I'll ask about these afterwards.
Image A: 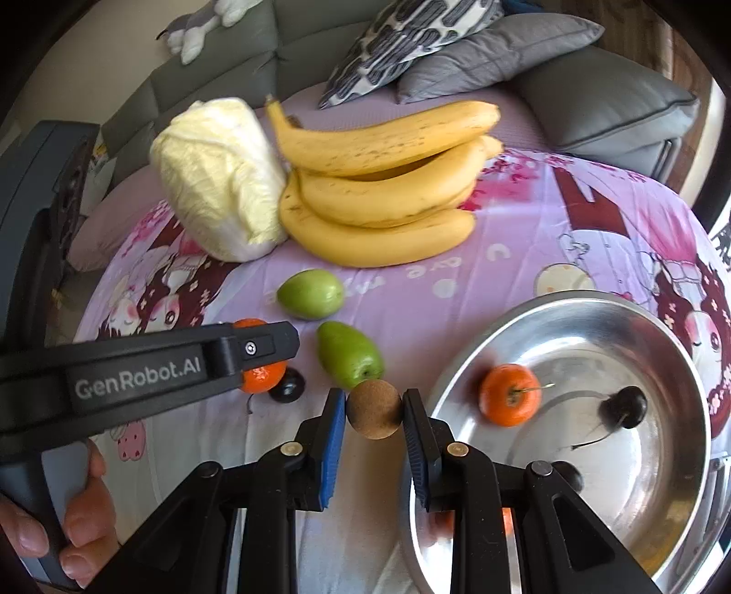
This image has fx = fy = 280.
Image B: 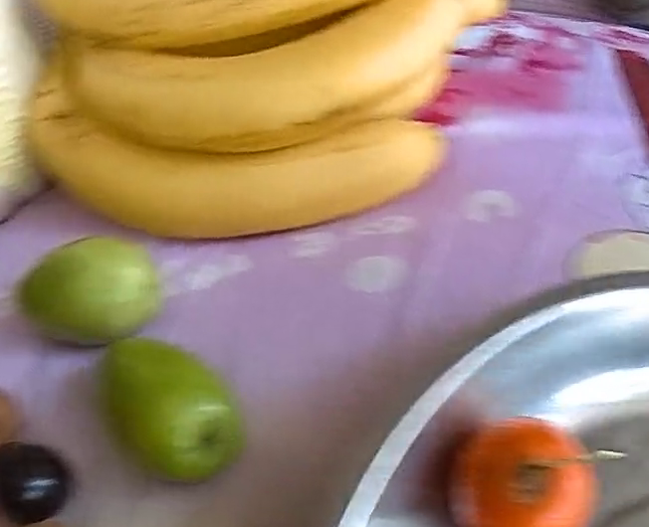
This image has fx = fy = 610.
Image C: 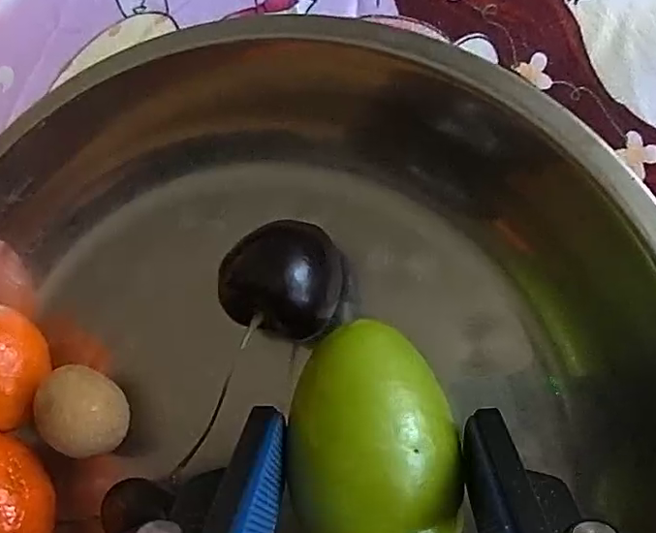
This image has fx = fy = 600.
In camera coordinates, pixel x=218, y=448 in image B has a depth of 0.163 metres.
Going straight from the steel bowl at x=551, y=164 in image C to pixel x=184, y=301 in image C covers 0.103 metres.
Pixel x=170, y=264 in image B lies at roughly 0.236 metres from the camera.
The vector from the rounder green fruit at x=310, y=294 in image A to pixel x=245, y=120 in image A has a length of 0.147 metres.
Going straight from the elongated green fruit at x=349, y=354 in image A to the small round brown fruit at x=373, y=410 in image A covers 0.062 metres.
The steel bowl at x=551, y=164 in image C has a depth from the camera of 0.118 metres.
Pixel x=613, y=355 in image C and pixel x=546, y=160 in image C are 0.045 metres apart.
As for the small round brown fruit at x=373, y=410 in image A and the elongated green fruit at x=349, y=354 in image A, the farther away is the elongated green fruit.
